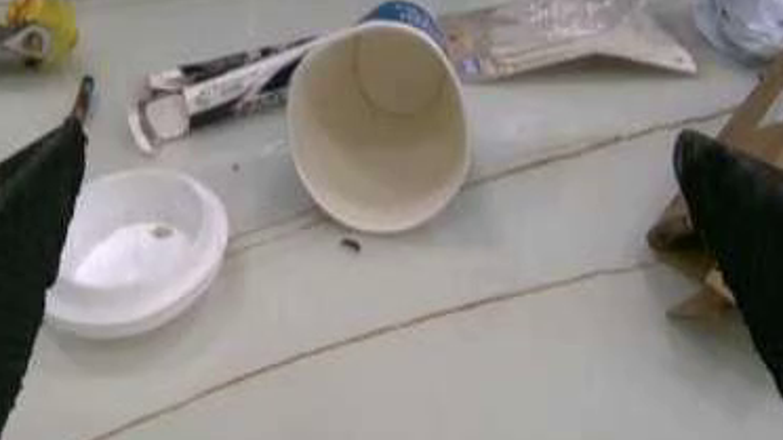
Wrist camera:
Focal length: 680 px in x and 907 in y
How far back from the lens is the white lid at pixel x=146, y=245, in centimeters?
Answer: 33.8
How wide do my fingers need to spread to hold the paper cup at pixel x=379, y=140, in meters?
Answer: 0.086
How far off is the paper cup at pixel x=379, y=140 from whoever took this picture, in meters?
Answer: 0.353
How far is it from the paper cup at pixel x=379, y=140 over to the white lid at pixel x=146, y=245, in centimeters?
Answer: 12.5
